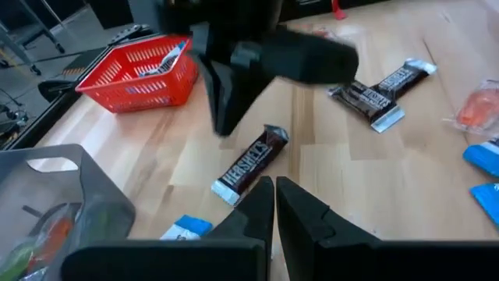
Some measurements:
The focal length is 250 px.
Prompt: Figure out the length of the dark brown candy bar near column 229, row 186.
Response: Around 8.7 centimetres.

